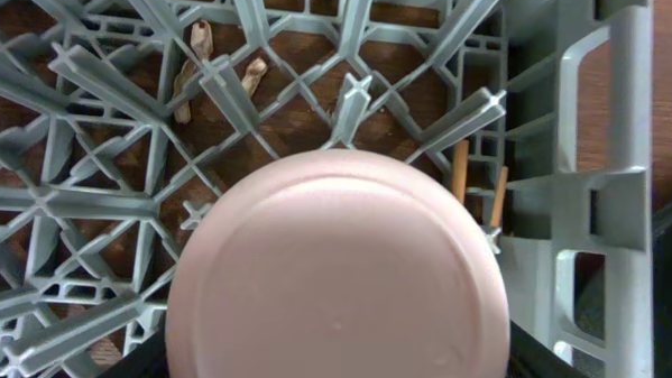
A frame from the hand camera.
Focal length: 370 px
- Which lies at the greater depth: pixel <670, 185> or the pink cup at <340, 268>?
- I think pixel <670, 185>.
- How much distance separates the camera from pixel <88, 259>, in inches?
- Its depth is about 7.7 inches.
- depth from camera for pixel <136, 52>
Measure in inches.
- I'd estimate 8.3 inches.
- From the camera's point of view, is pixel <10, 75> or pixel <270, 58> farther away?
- Pixel <270, 58> is more distant.
